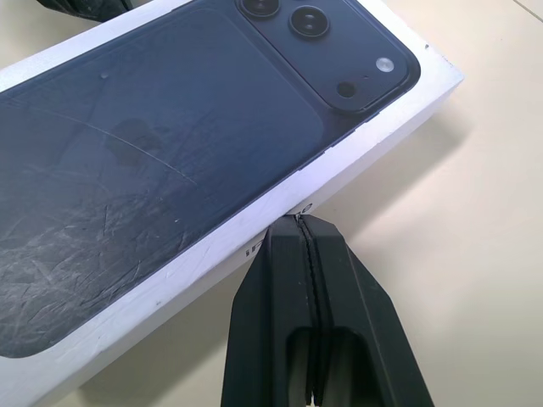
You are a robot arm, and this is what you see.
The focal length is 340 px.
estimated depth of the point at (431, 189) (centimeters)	14.7
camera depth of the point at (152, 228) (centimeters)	9.2
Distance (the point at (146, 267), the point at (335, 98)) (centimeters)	7.8
